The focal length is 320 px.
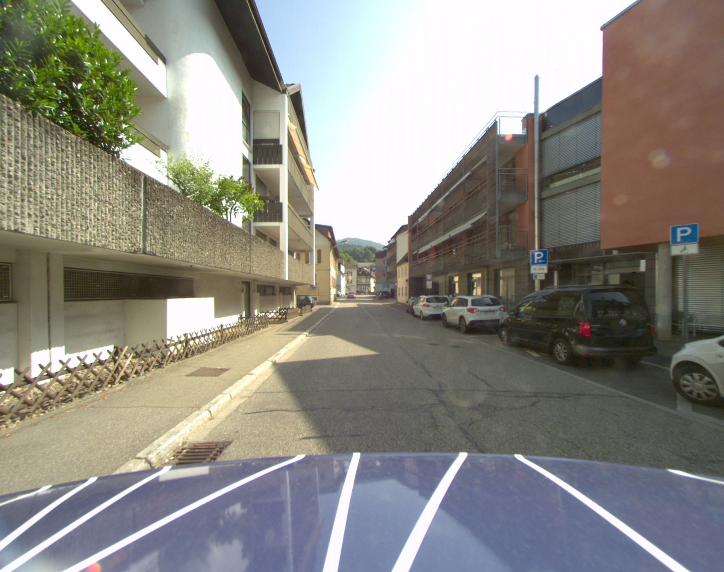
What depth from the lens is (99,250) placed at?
426cm

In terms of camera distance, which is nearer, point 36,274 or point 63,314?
point 36,274

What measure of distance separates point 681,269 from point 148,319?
16.2m

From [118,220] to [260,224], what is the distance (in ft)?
34.8

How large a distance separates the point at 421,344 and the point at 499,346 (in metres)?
2.60

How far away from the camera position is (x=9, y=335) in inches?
183

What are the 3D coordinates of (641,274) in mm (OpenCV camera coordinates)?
(11806, -455, 13527)

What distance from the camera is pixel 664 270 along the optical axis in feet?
31.4

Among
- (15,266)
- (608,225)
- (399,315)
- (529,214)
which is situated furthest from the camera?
(399,315)

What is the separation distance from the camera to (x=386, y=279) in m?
78.1

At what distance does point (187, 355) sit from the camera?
25.1ft

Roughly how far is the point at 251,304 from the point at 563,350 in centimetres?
1251

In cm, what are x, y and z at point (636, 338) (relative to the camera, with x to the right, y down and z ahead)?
(565, 108, 653)

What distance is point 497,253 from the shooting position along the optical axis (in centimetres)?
1617

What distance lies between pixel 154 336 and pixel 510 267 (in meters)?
17.2

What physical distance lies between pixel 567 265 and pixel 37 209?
18.8 m

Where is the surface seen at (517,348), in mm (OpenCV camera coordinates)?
(4946, 1996, 10074)

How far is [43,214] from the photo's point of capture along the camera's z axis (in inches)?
137

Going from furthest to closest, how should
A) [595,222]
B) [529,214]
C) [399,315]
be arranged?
[399,315], [529,214], [595,222]

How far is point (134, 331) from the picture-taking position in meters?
6.81

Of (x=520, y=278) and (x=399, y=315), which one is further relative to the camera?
(x=399, y=315)

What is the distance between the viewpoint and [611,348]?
6606mm

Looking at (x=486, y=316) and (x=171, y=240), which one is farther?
(x=486, y=316)
